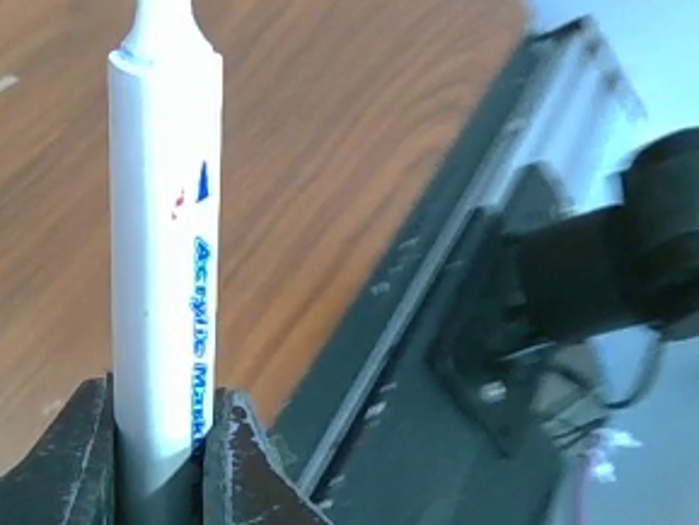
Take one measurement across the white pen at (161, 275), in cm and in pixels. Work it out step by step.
Physical size ~ 1.2 cm
Edge pixels: (112, 275), (216, 275)
Size in the image = 216 - 112 = 104 px
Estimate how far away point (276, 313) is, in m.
0.386
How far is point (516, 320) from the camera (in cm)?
48.6
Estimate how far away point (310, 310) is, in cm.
40.1
